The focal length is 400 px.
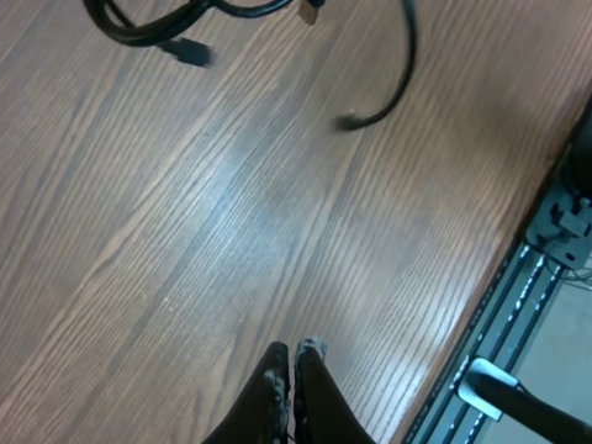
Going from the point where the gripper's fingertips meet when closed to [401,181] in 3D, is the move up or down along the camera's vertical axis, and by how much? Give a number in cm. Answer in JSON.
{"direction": "up", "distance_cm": 7.8}

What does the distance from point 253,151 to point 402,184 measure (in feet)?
0.55

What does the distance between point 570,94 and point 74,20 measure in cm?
57.7

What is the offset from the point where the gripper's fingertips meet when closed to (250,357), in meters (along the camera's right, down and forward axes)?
(-0.046, 0.106, 0.320)

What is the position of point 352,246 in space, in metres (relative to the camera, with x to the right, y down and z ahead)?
(0.061, 0.026, 0.433)

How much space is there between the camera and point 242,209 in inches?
17.01

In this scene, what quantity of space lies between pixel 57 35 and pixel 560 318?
1.54 m

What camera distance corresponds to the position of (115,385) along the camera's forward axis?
15.96 inches

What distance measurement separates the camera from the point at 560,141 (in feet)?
1.50

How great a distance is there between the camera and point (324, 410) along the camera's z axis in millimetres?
63

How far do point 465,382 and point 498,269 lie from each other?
0.13 meters

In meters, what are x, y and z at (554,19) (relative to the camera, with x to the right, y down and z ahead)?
(0.310, -0.243, 0.475)

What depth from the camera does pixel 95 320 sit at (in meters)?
0.41

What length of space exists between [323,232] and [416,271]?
0.11m

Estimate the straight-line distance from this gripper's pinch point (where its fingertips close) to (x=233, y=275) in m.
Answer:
0.34

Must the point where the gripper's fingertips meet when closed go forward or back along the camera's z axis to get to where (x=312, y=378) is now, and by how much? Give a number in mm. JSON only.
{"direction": "back", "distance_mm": 21}

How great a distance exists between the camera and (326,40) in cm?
45.9

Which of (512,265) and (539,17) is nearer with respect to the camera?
(512,265)

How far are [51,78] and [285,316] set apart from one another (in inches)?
14.42

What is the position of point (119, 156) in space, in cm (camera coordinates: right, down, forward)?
(-19.1, -7.1, 43.3)

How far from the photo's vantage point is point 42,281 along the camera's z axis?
1.359ft

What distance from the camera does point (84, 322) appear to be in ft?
1.35

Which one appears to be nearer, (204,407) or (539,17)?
(204,407)

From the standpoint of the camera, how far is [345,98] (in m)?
0.45
